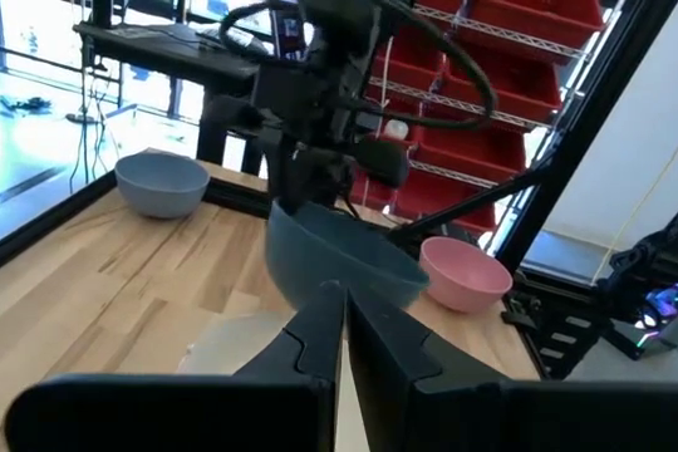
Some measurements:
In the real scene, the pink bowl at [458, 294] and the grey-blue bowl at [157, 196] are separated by 48.8 centimetres, point to point.
